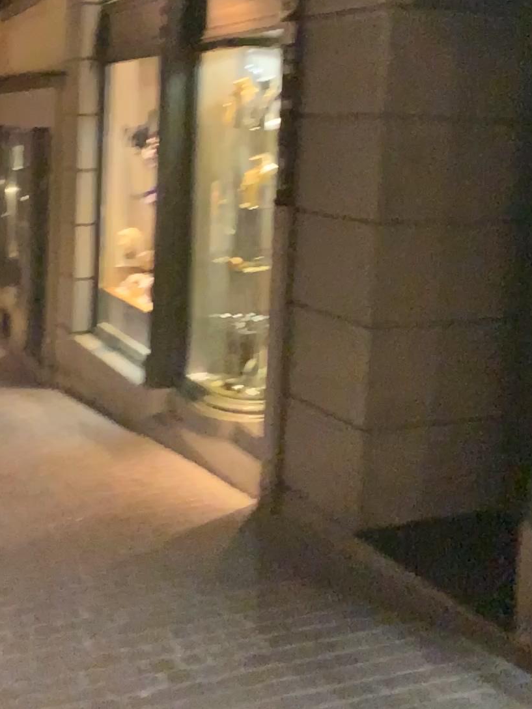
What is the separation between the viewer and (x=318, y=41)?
15.6 feet

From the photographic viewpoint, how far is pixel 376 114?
455 cm

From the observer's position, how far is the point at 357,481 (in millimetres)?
4971

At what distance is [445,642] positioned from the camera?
3975 millimetres

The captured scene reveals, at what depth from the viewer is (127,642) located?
152 inches

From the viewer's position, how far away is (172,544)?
4891 millimetres

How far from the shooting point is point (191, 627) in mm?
4002

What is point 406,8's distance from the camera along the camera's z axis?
449 cm

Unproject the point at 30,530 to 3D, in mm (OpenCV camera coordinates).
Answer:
(-1126, 836, 5007)

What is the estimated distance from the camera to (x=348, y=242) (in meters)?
4.80

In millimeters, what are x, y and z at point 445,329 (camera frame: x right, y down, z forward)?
(845, -121, 5011)

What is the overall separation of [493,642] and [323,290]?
1.77 metres

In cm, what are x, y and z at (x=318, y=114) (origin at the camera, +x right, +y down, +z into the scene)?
(25, -113, 485)
